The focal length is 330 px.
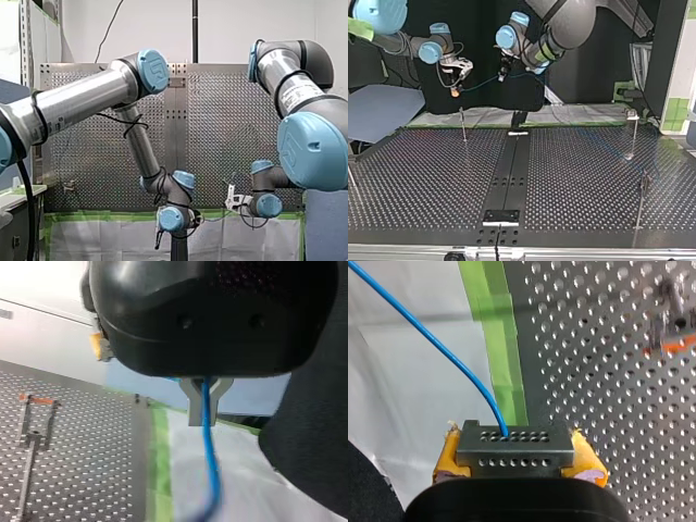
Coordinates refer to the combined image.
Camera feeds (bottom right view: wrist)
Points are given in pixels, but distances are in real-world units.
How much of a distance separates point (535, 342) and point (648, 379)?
0.405ft

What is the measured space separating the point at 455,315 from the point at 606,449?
0.238 meters

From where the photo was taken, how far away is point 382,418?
53.3cm

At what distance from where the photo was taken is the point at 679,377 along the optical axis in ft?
1.081

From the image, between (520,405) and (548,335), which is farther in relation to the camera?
(520,405)

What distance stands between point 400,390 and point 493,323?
0.199 meters

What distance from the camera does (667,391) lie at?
1.114ft

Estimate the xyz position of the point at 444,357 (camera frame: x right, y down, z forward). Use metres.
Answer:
(-0.100, -0.044, 0.418)

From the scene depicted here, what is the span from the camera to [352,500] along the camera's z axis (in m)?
0.561

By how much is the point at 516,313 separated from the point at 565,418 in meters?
0.135

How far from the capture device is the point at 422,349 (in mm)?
427

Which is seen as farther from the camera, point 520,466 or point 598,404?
point 598,404

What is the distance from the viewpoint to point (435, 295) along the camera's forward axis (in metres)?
0.381

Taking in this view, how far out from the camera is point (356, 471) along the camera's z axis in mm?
582

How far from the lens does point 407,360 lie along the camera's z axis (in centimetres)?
44.6

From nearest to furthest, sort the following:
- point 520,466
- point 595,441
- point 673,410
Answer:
1. point 520,466
2. point 673,410
3. point 595,441

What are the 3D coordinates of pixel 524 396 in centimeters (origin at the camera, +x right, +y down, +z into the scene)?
(0.3, 0.6, 39.8)
